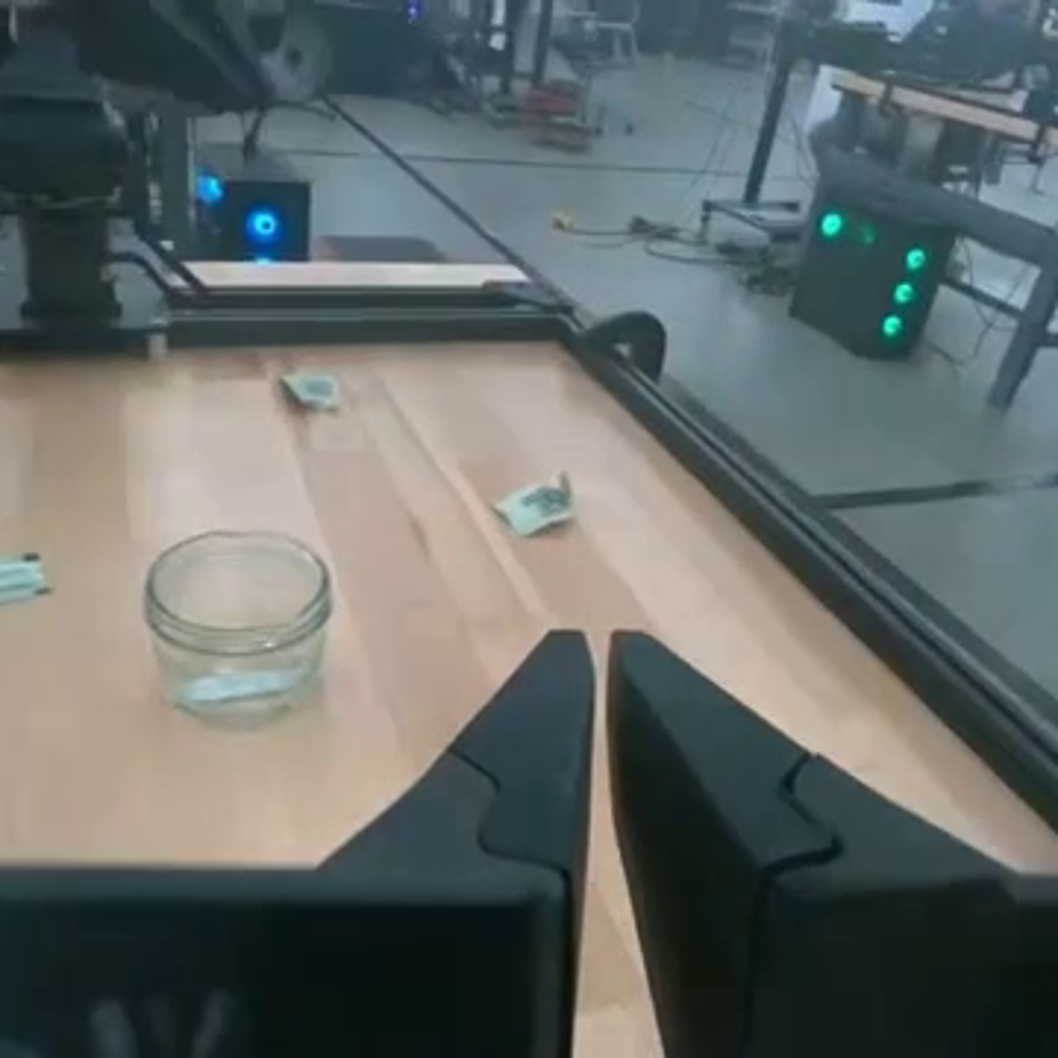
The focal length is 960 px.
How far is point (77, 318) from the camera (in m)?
0.64
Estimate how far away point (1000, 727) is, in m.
0.41
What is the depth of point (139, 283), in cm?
69.0
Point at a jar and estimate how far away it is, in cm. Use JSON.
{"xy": [239, 586], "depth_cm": 38.7}
